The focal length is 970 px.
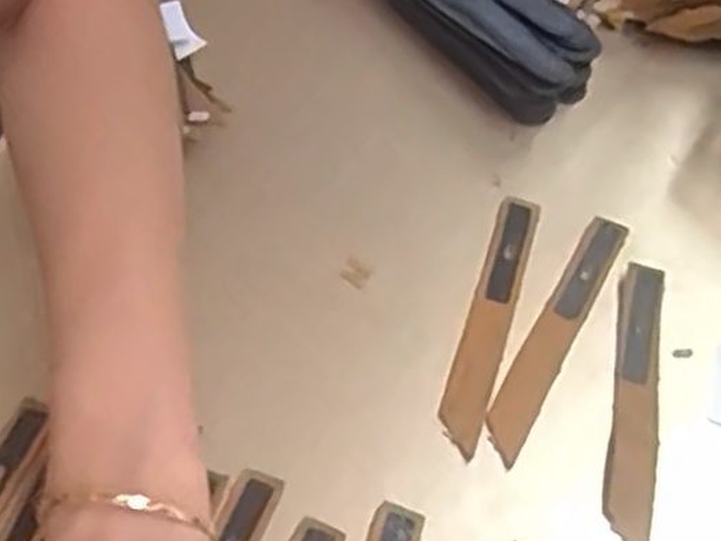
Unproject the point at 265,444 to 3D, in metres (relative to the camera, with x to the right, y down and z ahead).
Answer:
(-0.034, 0.063, 0.346)

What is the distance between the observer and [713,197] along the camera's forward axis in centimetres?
44.4

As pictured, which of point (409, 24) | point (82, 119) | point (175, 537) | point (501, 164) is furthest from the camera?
point (409, 24)

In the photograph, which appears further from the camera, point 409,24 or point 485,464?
point 409,24

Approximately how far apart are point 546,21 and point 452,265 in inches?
5.40

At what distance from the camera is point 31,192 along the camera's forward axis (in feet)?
1.102

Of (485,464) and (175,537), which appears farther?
(485,464)

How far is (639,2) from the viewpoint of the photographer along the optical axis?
0.500 meters

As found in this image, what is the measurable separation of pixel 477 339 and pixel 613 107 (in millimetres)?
160

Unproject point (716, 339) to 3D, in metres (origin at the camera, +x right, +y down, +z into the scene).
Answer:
(0.142, 0.028, 0.388)

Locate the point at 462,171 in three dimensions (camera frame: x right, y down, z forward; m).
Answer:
(0.046, -0.044, 0.444)

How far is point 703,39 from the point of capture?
49.2 cm

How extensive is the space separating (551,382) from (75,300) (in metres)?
0.181

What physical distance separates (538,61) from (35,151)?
22.6 cm

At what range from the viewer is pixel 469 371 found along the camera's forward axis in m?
0.373

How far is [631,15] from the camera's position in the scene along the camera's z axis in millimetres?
504

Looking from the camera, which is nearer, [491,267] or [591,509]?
[591,509]

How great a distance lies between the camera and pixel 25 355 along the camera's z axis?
358 millimetres

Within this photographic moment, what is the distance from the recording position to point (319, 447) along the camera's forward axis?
348 mm

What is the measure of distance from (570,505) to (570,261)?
0.112 m

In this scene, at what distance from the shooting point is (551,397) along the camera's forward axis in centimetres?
37.0

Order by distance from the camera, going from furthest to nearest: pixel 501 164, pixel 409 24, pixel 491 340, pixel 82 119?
pixel 409 24
pixel 501 164
pixel 491 340
pixel 82 119

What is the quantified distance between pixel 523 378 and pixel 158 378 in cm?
14.8
